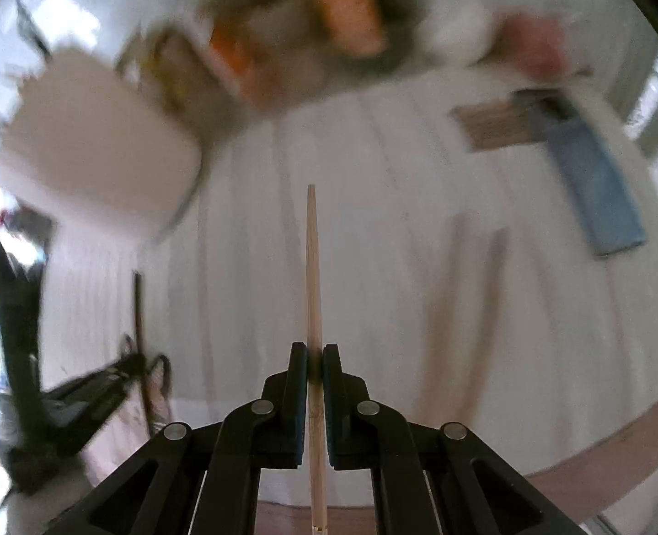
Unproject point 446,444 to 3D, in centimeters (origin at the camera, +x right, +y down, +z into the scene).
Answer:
(3.3, 4.7, 6.0)

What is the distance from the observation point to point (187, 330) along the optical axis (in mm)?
217

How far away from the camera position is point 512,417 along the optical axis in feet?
0.448

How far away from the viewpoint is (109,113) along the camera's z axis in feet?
0.552

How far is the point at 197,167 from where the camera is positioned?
26.1 cm

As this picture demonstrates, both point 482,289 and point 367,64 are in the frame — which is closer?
point 482,289

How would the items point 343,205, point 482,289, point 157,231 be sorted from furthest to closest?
point 157,231 → point 343,205 → point 482,289

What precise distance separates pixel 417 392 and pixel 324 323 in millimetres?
77

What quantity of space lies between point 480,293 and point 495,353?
1.58 inches

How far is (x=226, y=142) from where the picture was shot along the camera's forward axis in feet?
0.838

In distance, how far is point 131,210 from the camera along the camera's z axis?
0.239m

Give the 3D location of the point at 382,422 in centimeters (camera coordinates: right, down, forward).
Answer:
(1.6, 4.4, 7.1)

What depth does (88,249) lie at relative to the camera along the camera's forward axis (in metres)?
0.309

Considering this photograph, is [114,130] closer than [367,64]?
Yes

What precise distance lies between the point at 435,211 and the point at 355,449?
161 millimetres

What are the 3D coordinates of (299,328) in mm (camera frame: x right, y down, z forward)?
(-20, 42, 191)

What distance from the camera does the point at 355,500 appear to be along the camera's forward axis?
0.147 m

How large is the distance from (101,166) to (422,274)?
288 mm

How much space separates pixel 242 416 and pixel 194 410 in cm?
17.4

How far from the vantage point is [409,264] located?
0.181 metres

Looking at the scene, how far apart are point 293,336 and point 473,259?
0.437 ft

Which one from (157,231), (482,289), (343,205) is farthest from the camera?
(157,231)

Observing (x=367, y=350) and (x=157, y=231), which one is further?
(x=157, y=231)
